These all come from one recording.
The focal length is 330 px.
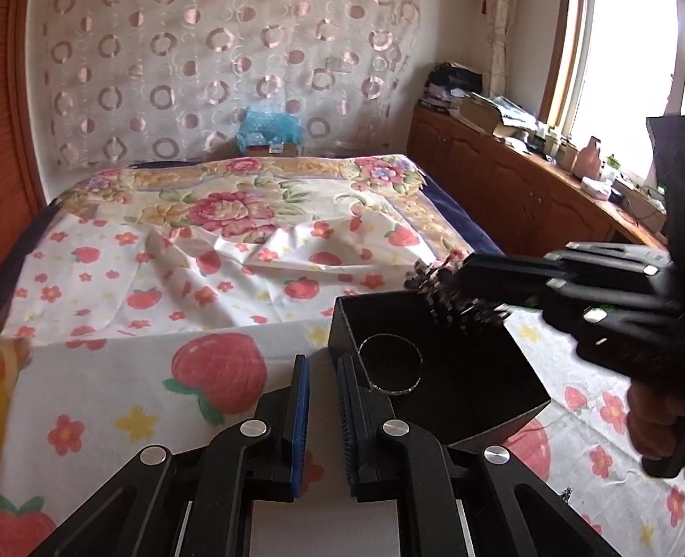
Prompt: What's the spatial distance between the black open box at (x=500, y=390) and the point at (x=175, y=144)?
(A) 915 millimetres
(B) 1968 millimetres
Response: B

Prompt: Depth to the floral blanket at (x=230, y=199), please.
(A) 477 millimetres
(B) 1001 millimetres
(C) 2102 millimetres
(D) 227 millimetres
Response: B

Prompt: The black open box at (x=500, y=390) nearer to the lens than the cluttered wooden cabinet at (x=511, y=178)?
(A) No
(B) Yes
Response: B

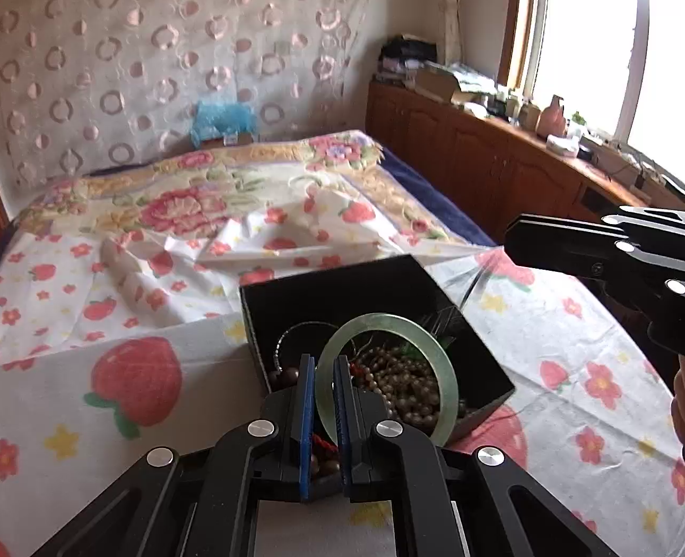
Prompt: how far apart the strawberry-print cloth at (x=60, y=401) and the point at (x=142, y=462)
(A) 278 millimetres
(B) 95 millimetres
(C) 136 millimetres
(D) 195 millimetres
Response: D

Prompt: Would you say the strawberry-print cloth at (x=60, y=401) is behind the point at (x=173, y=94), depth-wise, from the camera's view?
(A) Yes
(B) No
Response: B

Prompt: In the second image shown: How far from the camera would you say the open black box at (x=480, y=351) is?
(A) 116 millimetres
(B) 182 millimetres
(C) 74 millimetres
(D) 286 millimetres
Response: B

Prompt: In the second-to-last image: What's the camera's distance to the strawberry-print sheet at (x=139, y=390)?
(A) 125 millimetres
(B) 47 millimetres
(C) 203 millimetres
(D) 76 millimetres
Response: C

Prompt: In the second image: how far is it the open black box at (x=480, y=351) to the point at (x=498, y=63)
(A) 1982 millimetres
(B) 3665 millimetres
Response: A

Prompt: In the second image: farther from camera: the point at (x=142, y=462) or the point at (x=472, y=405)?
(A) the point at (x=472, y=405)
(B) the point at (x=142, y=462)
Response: A

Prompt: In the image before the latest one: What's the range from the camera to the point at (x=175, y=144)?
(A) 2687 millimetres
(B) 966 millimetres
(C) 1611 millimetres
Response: C

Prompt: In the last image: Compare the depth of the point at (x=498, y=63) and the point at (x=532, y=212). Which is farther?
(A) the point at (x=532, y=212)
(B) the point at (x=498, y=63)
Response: B

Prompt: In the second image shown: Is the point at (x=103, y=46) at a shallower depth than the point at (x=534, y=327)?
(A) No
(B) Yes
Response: A

